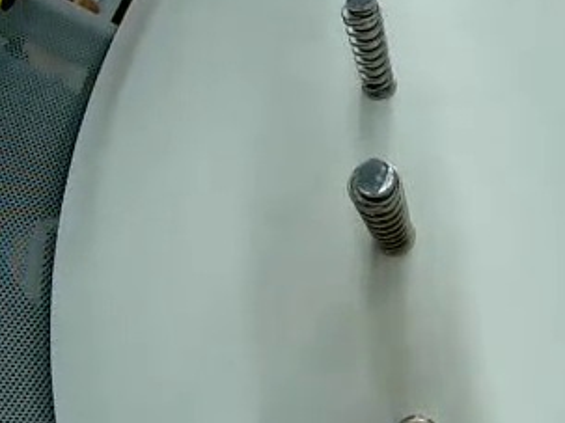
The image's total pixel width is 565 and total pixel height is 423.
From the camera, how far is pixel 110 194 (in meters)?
0.223

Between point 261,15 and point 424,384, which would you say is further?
point 261,15

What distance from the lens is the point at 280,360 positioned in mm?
154

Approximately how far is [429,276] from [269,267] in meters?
0.068

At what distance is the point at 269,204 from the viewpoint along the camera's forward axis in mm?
180

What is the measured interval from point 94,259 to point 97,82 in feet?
0.470

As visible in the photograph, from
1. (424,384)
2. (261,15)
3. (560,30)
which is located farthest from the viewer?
(261,15)

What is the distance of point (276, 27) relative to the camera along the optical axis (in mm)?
223

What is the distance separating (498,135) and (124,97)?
0.761 feet

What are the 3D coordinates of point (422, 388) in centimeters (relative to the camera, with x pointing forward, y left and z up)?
(13.1, -5.0, -6.7)

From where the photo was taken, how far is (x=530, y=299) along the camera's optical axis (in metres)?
0.127

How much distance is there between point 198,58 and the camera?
237mm

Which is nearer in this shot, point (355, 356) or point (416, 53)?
point (355, 356)

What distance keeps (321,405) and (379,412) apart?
23 millimetres

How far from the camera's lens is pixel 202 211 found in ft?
0.632

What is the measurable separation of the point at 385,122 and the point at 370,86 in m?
0.019

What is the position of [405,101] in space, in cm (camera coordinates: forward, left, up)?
(17.5, -5.5, 5.3)

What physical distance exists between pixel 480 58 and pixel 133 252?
203mm

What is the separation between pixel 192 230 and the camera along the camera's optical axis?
19.1 cm

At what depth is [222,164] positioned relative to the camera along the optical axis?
0.198 meters

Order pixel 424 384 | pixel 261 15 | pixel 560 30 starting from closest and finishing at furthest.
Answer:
1. pixel 424 384
2. pixel 560 30
3. pixel 261 15

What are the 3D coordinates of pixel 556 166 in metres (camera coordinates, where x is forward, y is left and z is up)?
(0.139, -0.115, 0.022)

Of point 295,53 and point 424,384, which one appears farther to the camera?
point 295,53
